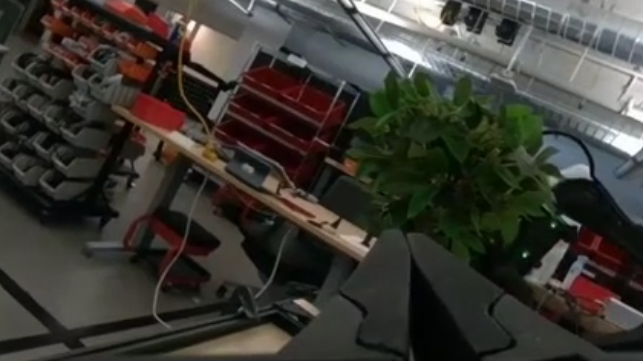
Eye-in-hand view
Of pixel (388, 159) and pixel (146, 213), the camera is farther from pixel (146, 213).
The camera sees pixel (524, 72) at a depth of 453 centimeters.
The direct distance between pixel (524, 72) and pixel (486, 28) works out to 60 centimeters.
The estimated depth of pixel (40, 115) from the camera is 329 centimeters.
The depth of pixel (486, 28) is 473 centimeters.
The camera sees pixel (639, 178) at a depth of 435 centimeters.
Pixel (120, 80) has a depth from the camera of 317 centimeters.
